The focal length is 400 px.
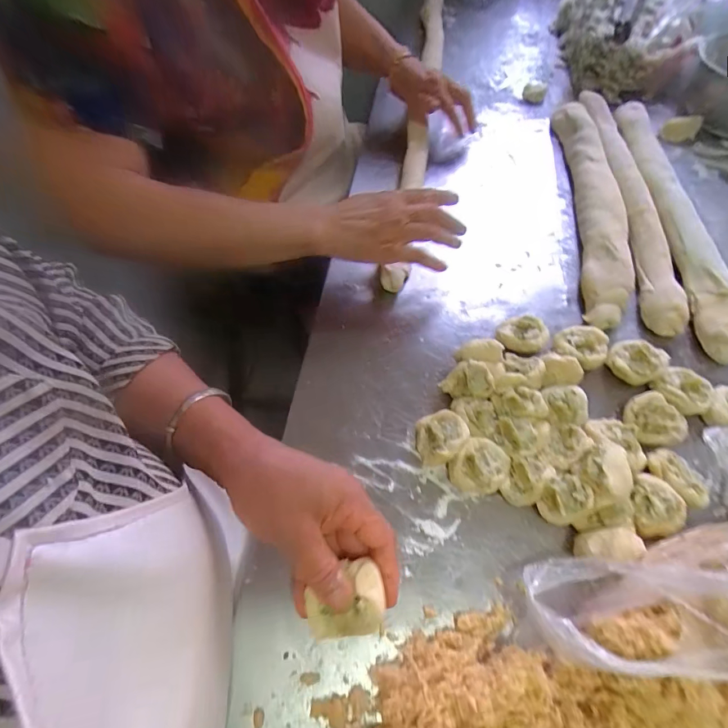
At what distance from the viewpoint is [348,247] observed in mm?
404

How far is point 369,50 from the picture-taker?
0.668 metres

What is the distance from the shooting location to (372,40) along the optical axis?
660 mm

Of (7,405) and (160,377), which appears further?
(160,377)

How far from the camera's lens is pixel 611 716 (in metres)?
0.249

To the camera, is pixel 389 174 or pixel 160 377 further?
pixel 389 174

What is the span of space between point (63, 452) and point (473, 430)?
0.312 metres

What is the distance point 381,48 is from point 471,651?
85.7 centimetres

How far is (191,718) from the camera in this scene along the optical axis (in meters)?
0.216

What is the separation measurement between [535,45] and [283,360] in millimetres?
767

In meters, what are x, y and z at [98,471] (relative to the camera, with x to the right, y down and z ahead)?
(-0.135, 0.054, 0.201)

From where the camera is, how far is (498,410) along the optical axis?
1.241 feet

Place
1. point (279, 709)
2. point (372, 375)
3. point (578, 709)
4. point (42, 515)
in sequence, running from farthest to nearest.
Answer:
1. point (372, 375)
2. point (279, 709)
3. point (578, 709)
4. point (42, 515)

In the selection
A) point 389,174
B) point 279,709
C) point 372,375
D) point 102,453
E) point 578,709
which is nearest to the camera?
point 102,453

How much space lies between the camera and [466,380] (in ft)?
1.259

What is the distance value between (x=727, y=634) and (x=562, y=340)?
264mm

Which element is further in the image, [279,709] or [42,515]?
[279,709]

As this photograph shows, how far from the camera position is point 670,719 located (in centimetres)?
24.2

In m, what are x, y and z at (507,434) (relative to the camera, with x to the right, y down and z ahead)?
(0.132, 0.065, 0.365)

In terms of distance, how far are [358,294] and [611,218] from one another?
0.322 metres

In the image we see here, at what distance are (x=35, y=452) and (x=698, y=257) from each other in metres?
0.629

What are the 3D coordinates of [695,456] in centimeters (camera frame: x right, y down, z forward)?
(32.2, 9.0, 38.6)

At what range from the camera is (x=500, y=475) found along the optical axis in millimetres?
356
